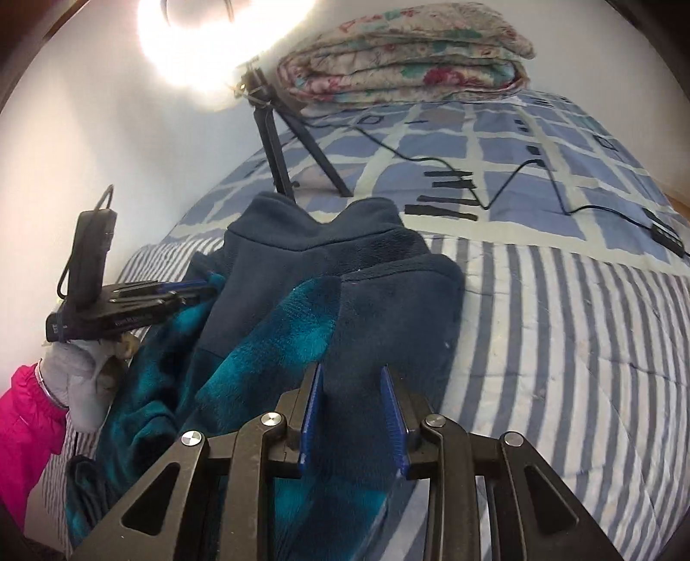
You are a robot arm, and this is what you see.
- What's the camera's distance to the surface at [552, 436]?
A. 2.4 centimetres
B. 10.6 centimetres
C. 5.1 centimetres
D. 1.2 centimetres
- B
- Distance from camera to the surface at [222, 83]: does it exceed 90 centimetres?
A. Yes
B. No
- B
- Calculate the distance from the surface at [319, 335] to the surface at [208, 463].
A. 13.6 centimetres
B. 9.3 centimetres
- B
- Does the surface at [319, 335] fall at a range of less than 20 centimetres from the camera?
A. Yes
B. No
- A
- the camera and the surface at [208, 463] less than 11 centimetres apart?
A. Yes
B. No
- A
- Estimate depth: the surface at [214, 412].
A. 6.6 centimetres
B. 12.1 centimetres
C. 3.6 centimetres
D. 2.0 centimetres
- B
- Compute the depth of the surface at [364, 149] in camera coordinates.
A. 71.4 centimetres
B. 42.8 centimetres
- B
